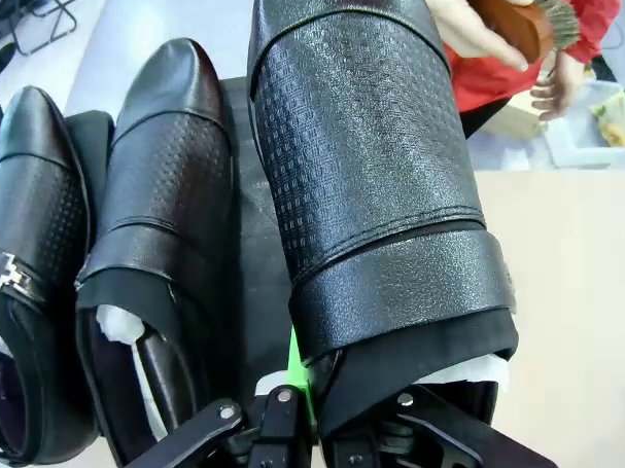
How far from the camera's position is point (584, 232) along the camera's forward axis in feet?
1.038

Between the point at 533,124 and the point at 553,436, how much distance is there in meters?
1.219

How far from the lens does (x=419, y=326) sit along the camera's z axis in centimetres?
8.5

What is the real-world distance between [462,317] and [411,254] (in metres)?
0.020

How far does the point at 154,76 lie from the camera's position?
0.215 meters

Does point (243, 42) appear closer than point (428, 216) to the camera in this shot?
No

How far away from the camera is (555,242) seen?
12.45 inches

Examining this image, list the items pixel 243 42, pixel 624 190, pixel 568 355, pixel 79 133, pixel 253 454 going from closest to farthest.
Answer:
pixel 253 454 < pixel 79 133 < pixel 568 355 < pixel 624 190 < pixel 243 42

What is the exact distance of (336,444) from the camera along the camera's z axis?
0.082 m

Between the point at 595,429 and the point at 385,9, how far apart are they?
40.7cm

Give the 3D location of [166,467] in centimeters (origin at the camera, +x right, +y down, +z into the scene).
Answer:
(-3.6, 5.6, 7.3)

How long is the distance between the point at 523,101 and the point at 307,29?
1.287 metres

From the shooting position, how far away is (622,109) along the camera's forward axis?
3.887 ft

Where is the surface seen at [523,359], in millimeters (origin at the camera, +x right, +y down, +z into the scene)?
(192, 113, 289)

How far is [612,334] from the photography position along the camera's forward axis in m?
0.286

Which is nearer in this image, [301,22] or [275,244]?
[301,22]

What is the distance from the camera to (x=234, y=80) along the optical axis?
242 mm

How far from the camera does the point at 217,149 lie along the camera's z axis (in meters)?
0.207

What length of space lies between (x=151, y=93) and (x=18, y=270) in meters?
0.136

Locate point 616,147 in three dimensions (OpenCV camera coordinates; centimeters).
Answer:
(131.9, -38.8, 120.9)

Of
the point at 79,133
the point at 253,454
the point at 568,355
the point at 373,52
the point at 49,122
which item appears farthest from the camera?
the point at 568,355

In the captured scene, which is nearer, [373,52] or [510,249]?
[373,52]

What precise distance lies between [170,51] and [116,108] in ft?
5.291
